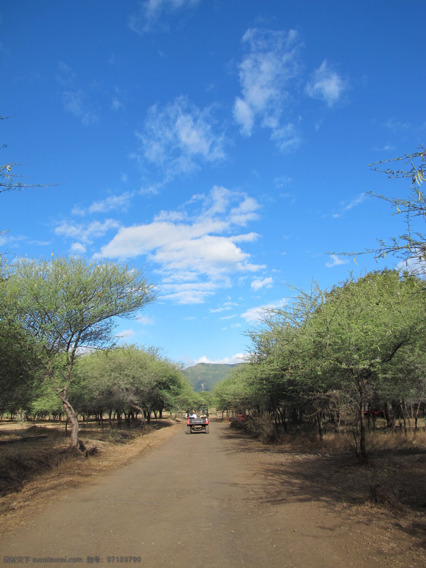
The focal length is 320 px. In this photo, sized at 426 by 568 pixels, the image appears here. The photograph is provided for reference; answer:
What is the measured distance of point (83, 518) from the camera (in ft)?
20.9

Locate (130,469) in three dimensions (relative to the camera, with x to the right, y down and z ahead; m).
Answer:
(-3.21, 7.20, 12.55)

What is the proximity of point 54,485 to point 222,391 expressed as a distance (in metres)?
39.4

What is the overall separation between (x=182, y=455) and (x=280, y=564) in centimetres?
1362

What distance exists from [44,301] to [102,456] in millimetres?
8456

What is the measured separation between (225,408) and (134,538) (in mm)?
58643

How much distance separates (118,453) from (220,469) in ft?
23.6

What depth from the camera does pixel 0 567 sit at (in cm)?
445

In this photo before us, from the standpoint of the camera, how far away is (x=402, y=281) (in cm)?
1762

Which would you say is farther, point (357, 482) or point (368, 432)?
point (368, 432)

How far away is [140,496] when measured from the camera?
26.7ft

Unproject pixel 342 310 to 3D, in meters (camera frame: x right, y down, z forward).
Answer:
(4.64, 0.96, 11.65)

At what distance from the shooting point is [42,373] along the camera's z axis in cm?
1251

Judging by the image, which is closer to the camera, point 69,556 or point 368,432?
point 69,556

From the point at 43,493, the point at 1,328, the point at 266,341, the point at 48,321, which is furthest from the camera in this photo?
the point at 266,341

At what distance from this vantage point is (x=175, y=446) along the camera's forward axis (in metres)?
21.5

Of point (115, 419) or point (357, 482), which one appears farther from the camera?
point (115, 419)

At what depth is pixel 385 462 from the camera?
1196 centimetres

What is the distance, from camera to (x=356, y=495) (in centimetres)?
758

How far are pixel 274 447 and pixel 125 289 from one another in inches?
522

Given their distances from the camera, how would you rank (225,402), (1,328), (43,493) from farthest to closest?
(225,402) → (1,328) → (43,493)

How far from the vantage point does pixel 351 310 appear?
1155 cm

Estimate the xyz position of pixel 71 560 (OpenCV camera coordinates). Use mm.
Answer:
(-1989, 3880, 4555)
